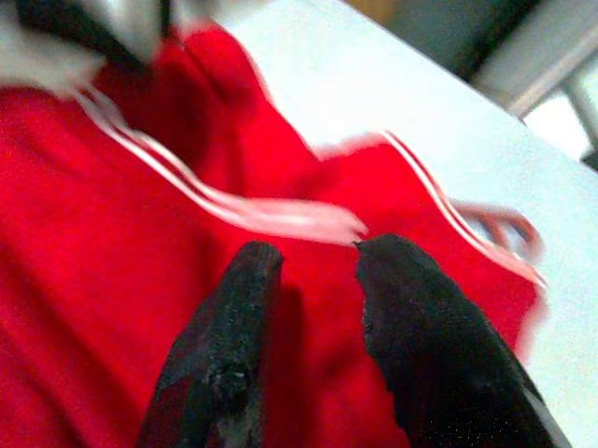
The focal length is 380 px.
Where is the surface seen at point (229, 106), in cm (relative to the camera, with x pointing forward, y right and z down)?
(18.8, -3.4, -5.8)

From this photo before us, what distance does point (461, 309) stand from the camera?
67 mm

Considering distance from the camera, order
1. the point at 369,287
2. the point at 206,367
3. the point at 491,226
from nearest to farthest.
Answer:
the point at 206,367
the point at 369,287
the point at 491,226

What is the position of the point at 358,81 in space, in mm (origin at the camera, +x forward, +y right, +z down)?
(228, 37, -86)

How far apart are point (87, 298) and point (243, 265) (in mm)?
51

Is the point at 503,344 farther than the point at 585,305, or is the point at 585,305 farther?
the point at 585,305

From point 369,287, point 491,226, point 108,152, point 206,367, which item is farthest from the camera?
point 491,226

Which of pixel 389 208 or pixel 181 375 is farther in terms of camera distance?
pixel 389 208

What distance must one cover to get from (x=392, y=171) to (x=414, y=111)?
0.067 meters

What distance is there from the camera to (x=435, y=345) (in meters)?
0.063

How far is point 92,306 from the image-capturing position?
100 mm

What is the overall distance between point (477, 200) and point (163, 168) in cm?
16.1

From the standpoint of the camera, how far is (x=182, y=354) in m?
0.064

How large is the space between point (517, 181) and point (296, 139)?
0.460 feet

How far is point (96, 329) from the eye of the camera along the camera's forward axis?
96mm

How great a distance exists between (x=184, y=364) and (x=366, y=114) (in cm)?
18.3

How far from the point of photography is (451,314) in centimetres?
6.6

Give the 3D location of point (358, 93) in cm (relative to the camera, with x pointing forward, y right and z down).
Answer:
(22.1, 3.6, -7.6)

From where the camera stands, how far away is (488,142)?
238 millimetres

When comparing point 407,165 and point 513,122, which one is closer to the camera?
point 407,165

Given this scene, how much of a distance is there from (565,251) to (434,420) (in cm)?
19.4

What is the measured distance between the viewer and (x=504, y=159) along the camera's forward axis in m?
0.234

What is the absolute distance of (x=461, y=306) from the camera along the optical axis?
6.8 centimetres
